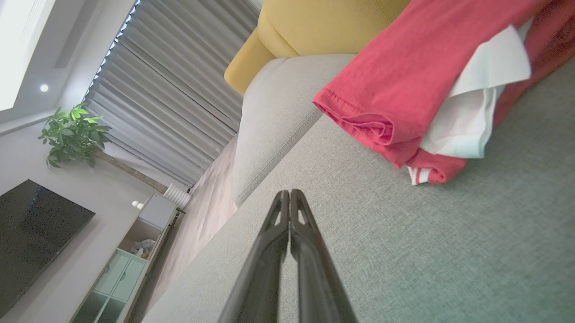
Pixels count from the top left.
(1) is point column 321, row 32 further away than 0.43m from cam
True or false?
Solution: True
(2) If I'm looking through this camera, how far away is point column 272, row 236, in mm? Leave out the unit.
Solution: 76
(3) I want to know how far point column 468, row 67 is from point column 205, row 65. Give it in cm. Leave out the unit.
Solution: 367.1
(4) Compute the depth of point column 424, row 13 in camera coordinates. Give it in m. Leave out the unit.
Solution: 0.177
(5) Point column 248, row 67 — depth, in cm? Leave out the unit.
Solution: 252.9
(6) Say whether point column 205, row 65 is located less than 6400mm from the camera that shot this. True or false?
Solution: True
